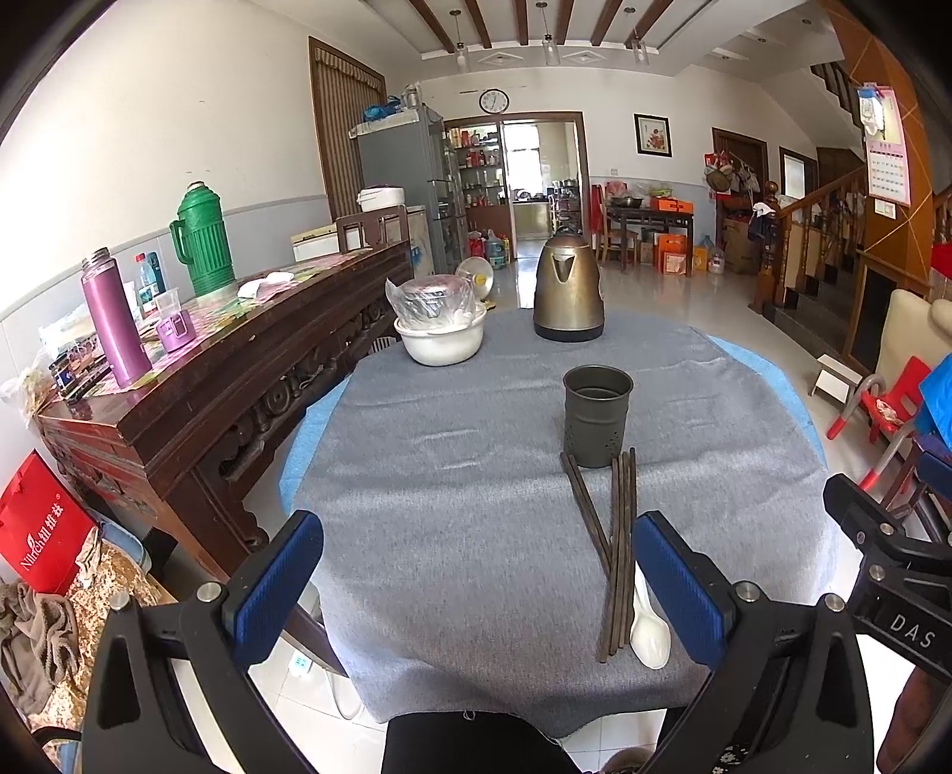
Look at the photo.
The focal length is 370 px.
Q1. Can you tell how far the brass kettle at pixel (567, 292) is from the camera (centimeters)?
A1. about 66.0 cm

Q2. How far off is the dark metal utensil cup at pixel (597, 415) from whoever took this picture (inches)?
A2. about 14.6 in

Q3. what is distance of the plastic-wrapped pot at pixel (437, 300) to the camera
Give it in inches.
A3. about 24.2 in

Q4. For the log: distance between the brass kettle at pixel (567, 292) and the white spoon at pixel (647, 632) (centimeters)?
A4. about 59.0 cm

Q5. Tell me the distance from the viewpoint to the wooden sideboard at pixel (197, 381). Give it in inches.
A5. about 14.6 in

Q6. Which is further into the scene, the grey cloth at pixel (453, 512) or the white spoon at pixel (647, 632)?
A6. the grey cloth

